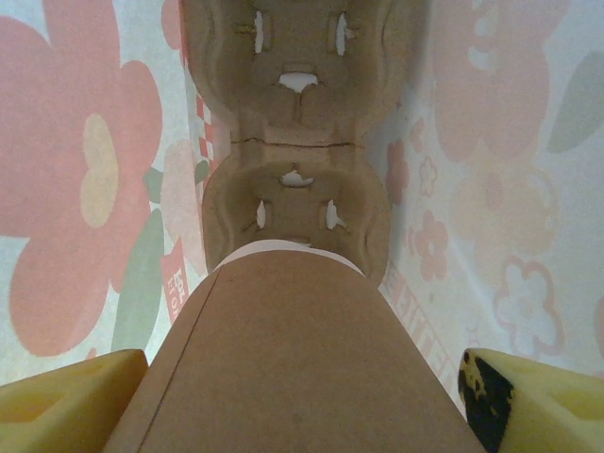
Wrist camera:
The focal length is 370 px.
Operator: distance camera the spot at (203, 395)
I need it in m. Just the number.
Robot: 0.072
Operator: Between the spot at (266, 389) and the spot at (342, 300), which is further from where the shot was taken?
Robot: spot at (342, 300)
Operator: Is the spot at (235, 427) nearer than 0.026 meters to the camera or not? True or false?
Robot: False
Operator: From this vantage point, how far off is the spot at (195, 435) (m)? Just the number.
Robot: 0.063
